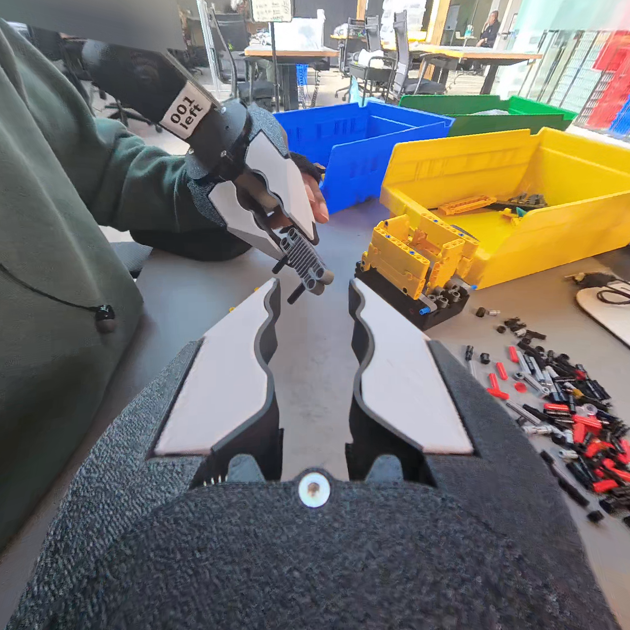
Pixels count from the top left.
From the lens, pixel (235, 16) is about 303.4cm away.
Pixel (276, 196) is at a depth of 19.4cm.
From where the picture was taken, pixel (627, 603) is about 14.7cm away.
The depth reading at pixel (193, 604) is 4.0cm.
